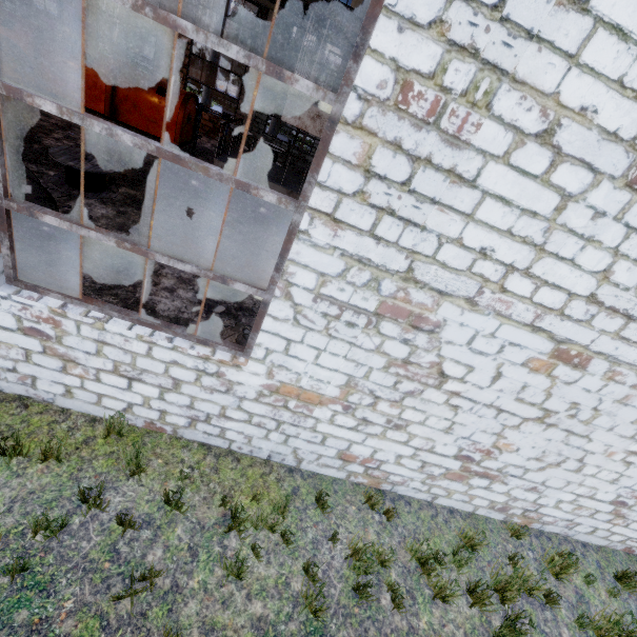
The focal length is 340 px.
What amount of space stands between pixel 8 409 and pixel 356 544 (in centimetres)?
508

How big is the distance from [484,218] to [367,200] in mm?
1129

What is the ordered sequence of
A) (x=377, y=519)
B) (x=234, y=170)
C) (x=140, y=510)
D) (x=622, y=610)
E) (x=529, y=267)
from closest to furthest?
(x=529, y=267) → (x=140, y=510) → (x=377, y=519) → (x=622, y=610) → (x=234, y=170)

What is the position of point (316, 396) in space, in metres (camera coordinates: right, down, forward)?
(-0.03, 1.06, 4.57)

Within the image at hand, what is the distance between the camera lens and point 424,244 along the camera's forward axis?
3.35 m

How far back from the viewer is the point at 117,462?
4.53 meters

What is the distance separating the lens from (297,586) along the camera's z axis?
4.19m

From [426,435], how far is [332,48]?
38631mm

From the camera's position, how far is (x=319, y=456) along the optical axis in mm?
5307

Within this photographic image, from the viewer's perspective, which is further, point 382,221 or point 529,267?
point 529,267

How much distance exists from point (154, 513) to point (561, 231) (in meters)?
5.58

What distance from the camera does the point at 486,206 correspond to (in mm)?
3134

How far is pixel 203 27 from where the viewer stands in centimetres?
3147

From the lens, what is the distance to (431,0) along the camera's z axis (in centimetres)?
236

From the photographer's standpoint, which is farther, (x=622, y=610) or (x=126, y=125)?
(x=126, y=125)

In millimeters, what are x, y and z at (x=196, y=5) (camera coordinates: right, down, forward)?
(-5849, -14994, 16080)

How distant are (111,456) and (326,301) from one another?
143 inches

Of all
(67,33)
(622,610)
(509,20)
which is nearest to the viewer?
(509,20)

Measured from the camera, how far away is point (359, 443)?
5.11 metres

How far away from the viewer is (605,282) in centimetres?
353

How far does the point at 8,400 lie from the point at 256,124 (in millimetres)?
18527

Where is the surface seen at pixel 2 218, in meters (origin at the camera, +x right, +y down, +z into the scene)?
(-3.25, -1.03, 3.46)

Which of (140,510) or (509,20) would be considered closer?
(509,20)
